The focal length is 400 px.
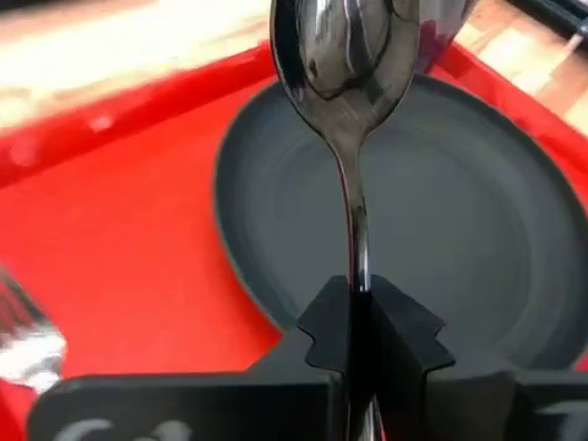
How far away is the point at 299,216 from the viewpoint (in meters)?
0.267

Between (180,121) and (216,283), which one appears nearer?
(216,283)

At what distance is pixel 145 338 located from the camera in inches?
8.79

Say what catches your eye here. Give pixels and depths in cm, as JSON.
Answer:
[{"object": "dark spoon", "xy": [341, 55], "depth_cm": 10.0}]

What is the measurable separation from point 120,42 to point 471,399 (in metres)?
0.405

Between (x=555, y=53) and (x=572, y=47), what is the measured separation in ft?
0.123

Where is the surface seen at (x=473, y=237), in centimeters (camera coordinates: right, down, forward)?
(13.0, 1.2, 27.9)

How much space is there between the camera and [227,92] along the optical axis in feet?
1.054

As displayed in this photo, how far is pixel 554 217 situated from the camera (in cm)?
28.6

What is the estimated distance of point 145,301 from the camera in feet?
0.769

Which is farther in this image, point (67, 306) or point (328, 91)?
point (67, 306)

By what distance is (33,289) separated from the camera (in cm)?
22.6

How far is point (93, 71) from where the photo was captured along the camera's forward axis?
0.338 m

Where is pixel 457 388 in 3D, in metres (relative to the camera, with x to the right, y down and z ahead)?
(0.020, 0.020, 0.046)

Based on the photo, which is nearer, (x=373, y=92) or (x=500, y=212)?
(x=373, y=92)

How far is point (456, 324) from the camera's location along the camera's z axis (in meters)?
0.241

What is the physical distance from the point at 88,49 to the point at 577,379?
409 mm

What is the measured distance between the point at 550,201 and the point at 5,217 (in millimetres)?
371
